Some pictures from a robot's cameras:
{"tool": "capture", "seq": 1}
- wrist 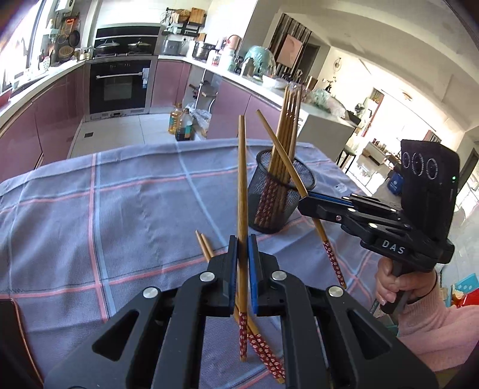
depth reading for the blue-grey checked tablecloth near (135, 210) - 0.8 ft
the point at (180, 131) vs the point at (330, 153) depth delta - 2.2 ft
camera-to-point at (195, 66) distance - 5.3 ft
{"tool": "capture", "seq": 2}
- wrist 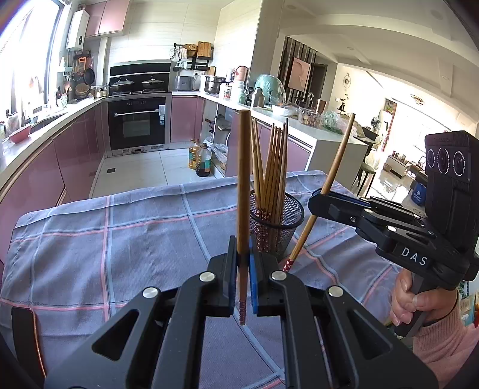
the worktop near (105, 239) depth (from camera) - 0.8 ft
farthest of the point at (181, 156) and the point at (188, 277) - The point at (181, 156)
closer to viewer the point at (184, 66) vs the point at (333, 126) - The point at (333, 126)
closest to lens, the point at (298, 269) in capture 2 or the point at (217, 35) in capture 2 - The point at (298, 269) in capture 2
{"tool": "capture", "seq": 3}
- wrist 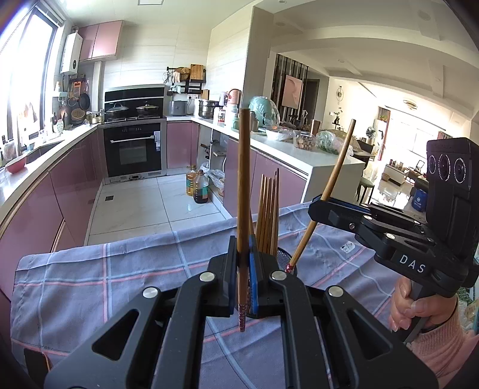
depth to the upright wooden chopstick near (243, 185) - 0.3 ft
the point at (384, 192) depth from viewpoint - 10.8 ft
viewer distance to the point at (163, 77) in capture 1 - 5.9 ft
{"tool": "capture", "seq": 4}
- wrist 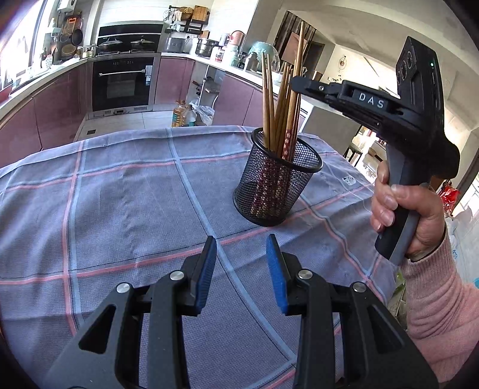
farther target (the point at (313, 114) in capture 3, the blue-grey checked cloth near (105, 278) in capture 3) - The point at (313, 114) in capture 3
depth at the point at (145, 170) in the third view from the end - 6.0 ft
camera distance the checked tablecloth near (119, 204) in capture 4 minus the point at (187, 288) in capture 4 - 0.4 ft
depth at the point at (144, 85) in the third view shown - 6.6 ft
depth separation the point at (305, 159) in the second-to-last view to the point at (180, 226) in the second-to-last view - 2.4 ft
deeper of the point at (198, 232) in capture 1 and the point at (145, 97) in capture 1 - The point at (145, 97) in capture 1
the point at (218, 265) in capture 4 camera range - 0.6 ft
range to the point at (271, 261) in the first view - 0.3 ft
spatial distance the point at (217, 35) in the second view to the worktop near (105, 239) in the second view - 10.2 ft
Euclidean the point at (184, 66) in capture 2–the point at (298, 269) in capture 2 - 9.6 ft
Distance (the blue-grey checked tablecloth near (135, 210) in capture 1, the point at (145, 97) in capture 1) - 7.6 ft
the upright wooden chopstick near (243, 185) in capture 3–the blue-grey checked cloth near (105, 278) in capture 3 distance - 1.1 ft
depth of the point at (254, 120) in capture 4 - 3.3 ft
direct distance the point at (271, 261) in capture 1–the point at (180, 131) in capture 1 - 6.1 ft
